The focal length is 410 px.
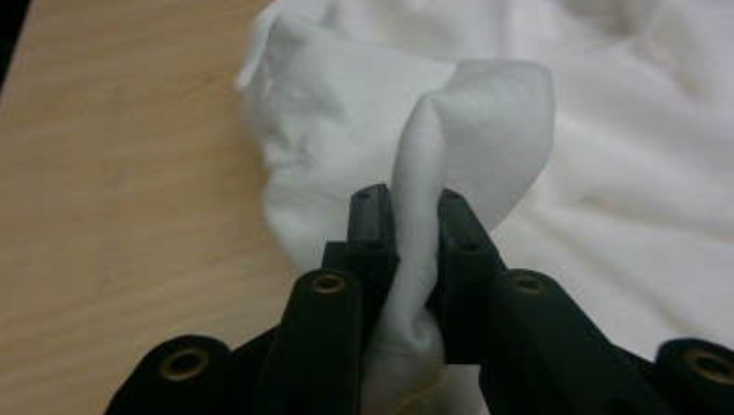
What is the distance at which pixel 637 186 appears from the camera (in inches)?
7.98

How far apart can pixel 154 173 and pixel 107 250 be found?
5.1 cm

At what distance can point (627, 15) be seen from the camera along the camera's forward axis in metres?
0.256

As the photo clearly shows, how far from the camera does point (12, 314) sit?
7.66 inches

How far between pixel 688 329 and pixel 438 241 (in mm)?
146

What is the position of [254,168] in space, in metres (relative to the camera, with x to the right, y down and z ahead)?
(-0.065, -0.023, 0.235)

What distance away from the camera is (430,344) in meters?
0.080

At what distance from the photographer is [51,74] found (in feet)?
0.962

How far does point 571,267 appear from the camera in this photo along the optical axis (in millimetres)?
187

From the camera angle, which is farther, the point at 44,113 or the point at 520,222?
the point at 44,113

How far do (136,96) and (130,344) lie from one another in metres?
0.171

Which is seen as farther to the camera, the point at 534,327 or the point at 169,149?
the point at 169,149

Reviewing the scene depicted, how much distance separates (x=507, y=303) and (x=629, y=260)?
0.500 feet

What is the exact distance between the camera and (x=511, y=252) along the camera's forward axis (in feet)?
0.624

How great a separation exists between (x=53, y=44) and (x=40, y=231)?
183 millimetres

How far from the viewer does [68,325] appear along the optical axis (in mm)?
190

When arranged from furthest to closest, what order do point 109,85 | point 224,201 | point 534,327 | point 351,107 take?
point 109,85 → point 224,201 → point 351,107 → point 534,327

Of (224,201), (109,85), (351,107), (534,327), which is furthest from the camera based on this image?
(109,85)

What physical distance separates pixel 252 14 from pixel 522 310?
1.063ft

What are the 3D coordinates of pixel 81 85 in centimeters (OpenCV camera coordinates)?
(-20.1, -8.6, 28.4)

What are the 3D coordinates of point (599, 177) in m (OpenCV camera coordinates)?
(0.119, -0.015, 0.208)

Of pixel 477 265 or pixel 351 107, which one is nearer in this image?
pixel 477 265

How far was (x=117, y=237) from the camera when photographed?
214 mm
